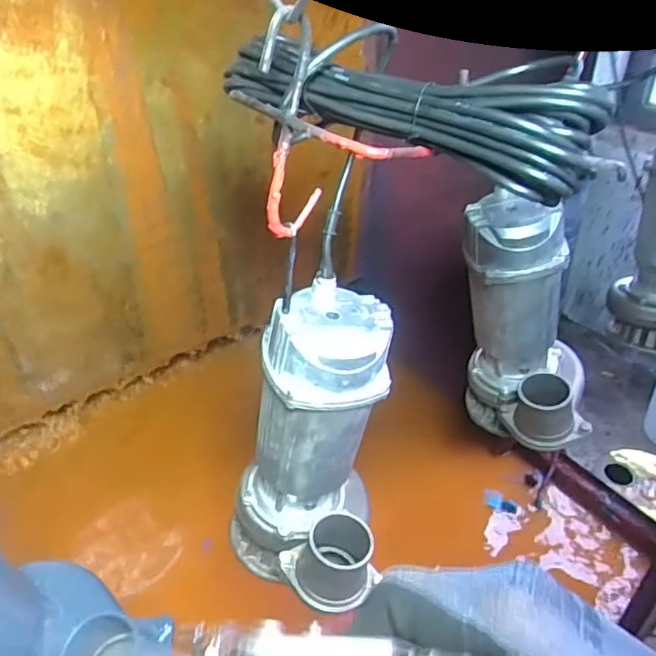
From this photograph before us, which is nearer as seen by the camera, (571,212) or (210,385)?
(210,385)

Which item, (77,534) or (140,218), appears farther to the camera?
(77,534)

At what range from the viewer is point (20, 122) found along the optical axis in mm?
1034

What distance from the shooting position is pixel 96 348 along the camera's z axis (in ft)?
4.500

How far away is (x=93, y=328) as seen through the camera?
4.385ft

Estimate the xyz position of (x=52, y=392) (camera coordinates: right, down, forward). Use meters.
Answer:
(-0.638, 0.149, 1.356)

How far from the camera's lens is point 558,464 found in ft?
4.799

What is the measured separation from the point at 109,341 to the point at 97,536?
50.7cm

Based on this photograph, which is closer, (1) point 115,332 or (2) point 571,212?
(1) point 115,332

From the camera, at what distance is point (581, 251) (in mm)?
2573

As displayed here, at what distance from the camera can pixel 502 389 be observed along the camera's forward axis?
36.31 inches

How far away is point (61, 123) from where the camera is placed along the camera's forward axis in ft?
3.517

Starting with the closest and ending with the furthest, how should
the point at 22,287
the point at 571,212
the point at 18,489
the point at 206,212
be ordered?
the point at 22,287 → the point at 206,212 → the point at 18,489 → the point at 571,212

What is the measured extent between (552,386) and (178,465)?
1.036 m

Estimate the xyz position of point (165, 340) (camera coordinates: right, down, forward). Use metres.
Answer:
(-0.413, 0.031, 1.482)

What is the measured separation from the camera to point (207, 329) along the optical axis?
155.2 centimetres

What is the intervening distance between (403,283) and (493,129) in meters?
1.361

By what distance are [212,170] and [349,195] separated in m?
0.431

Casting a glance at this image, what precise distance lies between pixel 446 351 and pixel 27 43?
1.278 m

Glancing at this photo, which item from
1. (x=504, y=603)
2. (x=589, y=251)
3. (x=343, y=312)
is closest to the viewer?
(x=504, y=603)

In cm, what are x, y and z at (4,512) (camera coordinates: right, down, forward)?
(-82.5, 47.1, 149.0)

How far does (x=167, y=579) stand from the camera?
1.401 metres

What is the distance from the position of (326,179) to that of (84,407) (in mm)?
921
